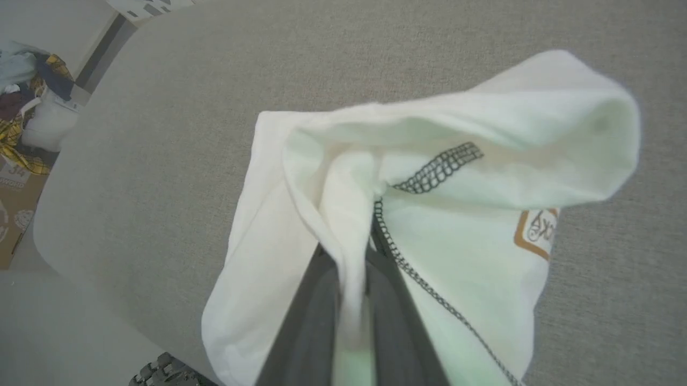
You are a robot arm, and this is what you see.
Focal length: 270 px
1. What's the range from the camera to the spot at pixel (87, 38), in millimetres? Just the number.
1544
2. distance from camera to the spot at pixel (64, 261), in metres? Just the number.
0.320
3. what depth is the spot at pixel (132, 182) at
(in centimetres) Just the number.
30.3
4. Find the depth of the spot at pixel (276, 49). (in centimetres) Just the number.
28.3
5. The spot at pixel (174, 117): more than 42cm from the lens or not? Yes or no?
no
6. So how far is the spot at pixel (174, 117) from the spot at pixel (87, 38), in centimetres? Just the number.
205.4
